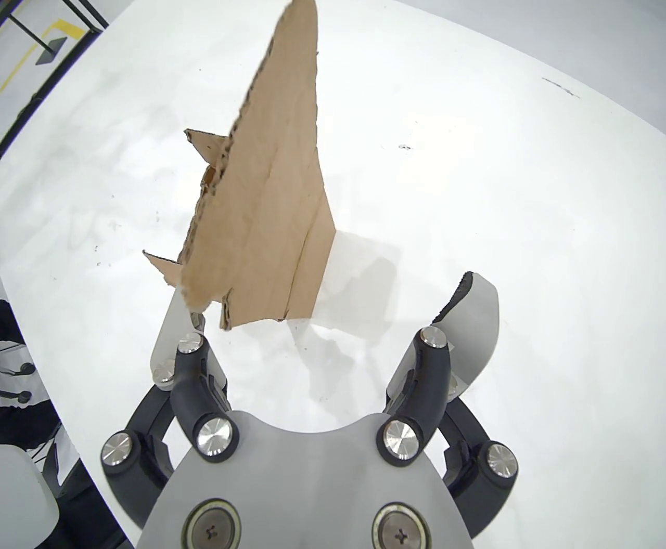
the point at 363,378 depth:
192 millimetres
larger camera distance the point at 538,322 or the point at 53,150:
the point at 53,150
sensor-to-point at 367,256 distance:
211 millimetres
